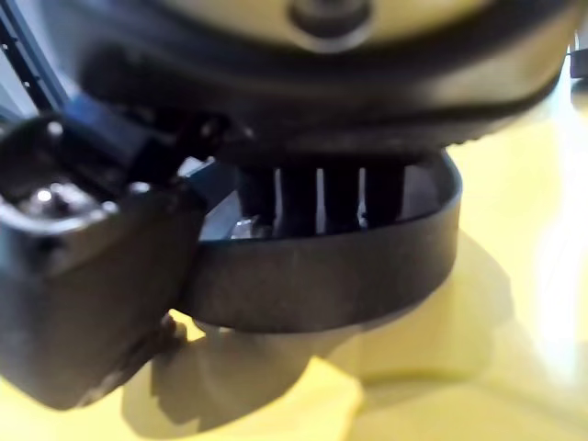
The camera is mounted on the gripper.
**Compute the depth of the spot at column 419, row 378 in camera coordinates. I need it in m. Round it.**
0.11 m.

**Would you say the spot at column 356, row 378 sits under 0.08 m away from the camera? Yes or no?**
no

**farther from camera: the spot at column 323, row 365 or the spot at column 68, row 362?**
the spot at column 323, row 365

